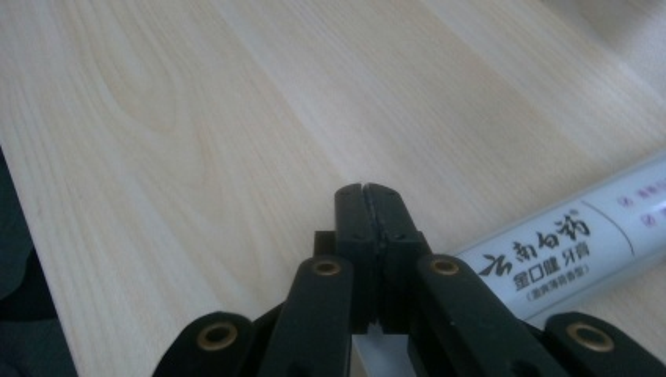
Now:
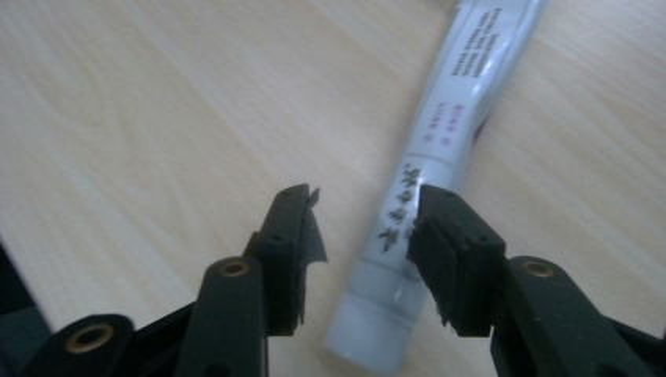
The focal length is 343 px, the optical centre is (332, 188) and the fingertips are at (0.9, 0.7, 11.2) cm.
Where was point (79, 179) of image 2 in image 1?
[138, 196]
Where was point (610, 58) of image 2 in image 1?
out of view
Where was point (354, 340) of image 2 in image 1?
out of view
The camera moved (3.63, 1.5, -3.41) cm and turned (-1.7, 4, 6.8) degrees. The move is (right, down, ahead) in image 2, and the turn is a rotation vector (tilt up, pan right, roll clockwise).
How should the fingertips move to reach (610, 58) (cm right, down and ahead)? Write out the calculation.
Same point in image 1: out of view, so can't triangulate
Depth ≈ 17.8 cm
Right of the camera ≈ 14.6 cm
Down from the camera ≈ -6.8 cm
Offset = (right, down, depth) - fingertips = (14.6, -6.8, 17.8) - (0.9, 0.7, 11.2) = (13.7, -7.5, 6.6) cm
Would closing now pinch that exact spot? no
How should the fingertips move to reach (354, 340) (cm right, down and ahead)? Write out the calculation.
Same point in image 1: out of view, so can't triangulate
Depth ≈ 12.7 cm
Right of the camera = (x - centre x) * depth / focal length = (354 - 332) * 12.7 / 343 = 0.8 cm
Down from the camera = (y - centre y) * depth / focal length = (340 - 188) * 12.7 / 343 = 5.6 cm
Offset = (right, down, depth) - fingertips = (0.8, 5.6, 12.7) - (0.9, 0.7, 11.2) = (-0.1, 4.9, 1.5) cm
Would closing now pinch that exact spot? no
